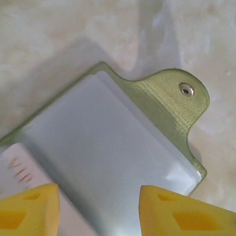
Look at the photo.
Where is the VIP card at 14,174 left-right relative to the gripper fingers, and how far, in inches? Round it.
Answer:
Best guess: 2 inches to the left.
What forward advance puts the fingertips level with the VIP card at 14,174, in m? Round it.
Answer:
Approx. 0.04 meters.
